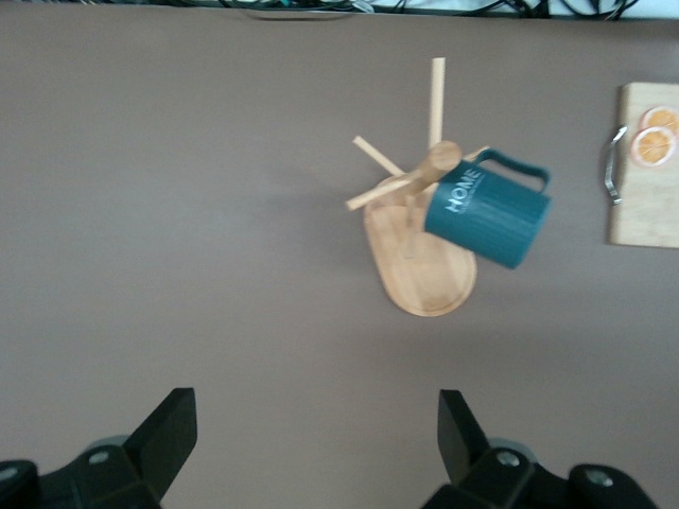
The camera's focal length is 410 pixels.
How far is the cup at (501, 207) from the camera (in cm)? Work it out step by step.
Actual size: about 9.7 cm
Edges: (441, 180), (541, 225)
Size in the image = sqrt((541 - 441)^2 + (225 - 180)^2) = 110 px
Depth = focal length * actual size / size in the image = 410 * 9.7 / 110 = 36.2 cm
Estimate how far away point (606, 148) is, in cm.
61.6
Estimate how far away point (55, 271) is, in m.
0.626
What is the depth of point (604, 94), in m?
0.614
